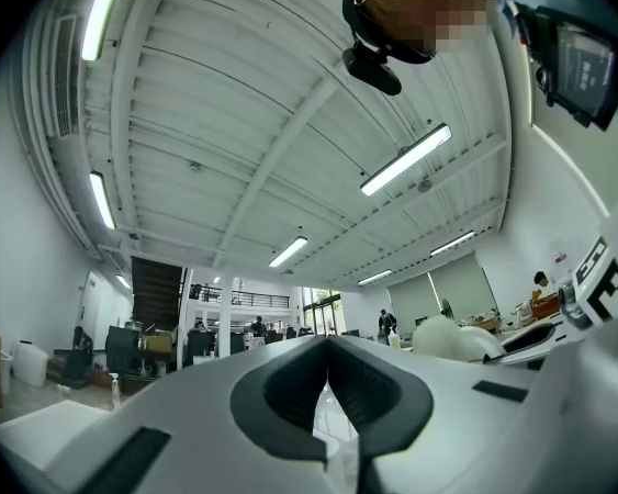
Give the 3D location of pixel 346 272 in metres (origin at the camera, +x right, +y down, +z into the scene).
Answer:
(1.171, 0.816, 5.080)

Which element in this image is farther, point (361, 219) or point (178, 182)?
point (361, 219)

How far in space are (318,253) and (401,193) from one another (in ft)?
6.80

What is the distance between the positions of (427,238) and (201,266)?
17.609ft

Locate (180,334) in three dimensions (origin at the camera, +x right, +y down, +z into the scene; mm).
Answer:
(-2745, 1802, 2817)

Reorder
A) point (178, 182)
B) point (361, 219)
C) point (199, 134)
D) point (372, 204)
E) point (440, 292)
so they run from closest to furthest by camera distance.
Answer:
point (199, 134)
point (178, 182)
point (372, 204)
point (361, 219)
point (440, 292)

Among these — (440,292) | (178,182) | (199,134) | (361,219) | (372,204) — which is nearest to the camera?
(199,134)

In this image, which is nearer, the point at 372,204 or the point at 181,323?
the point at 372,204

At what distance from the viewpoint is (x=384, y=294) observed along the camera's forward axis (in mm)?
5536

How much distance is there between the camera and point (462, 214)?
2799mm

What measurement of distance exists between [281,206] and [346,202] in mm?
991

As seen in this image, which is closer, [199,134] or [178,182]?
[199,134]

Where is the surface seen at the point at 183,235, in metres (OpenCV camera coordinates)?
(-2.399, -0.230, 2.818)

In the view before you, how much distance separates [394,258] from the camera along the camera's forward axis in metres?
4.30

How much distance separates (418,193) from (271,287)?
246.71 inches

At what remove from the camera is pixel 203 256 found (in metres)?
3.49

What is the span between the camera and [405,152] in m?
1.40

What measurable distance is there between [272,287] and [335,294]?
2636 mm

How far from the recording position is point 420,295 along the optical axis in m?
4.82

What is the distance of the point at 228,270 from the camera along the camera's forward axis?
383.1cm

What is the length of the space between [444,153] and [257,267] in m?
4.47

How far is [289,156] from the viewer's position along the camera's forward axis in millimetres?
1772

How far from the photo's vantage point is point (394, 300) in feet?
17.92
